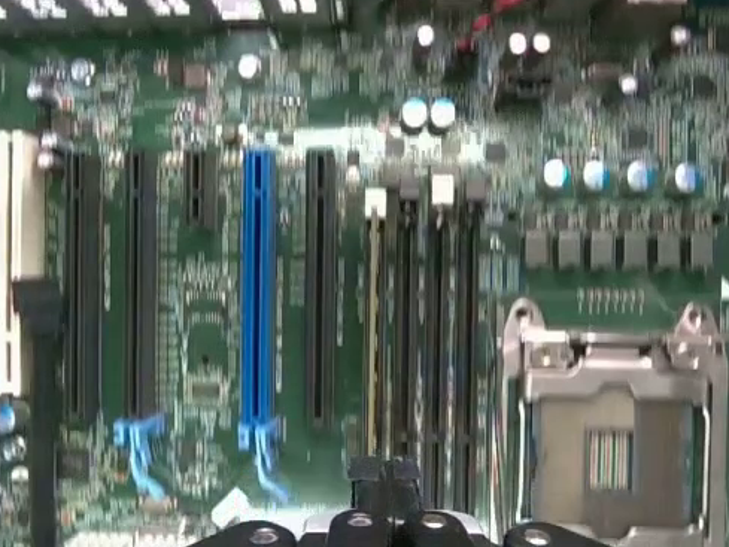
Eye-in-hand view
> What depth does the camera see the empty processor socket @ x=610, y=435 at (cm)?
19 cm
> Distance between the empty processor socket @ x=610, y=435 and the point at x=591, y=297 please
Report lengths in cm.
5 cm
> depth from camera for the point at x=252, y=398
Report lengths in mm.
189 mm
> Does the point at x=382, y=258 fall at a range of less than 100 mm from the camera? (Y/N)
N
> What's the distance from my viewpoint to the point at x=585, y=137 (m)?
0.20 m
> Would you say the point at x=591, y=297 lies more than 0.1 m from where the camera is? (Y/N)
Y
